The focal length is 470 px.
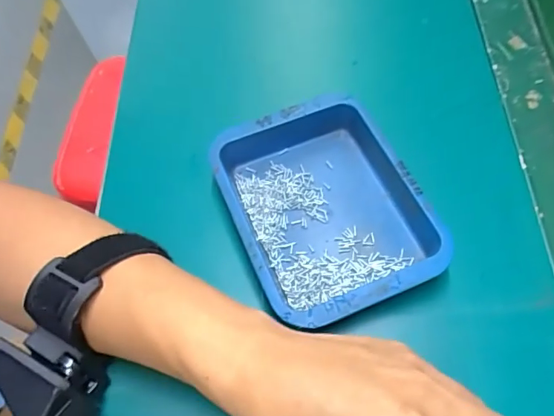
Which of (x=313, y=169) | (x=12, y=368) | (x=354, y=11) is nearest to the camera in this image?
(x=12, y=368)

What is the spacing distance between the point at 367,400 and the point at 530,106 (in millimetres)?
292

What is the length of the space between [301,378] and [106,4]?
1.096 m

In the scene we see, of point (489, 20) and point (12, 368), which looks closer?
point (12, 368)

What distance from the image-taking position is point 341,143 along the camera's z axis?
0.358 metres

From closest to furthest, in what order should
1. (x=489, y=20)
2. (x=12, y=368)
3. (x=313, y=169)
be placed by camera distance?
(x=12, y=368), (x=313, y=169), (x=489, y=20)

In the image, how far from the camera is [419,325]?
0.930 feet

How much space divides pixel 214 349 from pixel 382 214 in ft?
0.505

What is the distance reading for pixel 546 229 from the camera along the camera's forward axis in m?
0.316

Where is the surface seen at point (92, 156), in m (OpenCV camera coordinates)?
(-0.265, -0.072, 0.723)

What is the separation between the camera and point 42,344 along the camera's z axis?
0.835 ft

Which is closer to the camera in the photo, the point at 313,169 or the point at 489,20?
the point at 313,169

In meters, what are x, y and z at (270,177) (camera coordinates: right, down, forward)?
(-0.003, -0.021, 0.346)

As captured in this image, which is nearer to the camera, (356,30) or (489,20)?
(489,20)

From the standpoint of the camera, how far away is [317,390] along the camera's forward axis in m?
0.193

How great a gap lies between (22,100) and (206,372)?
1.361m

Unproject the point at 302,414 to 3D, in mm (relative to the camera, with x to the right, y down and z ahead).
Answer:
(11, 85, 187)

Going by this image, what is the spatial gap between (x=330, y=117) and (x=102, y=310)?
0.206 m

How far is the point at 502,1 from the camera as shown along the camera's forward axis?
43.2 cm

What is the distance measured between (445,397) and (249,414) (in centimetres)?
8.4

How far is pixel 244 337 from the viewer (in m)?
0.217

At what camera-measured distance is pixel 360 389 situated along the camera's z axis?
0.191 meters

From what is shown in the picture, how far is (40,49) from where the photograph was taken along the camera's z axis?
144.1 cm
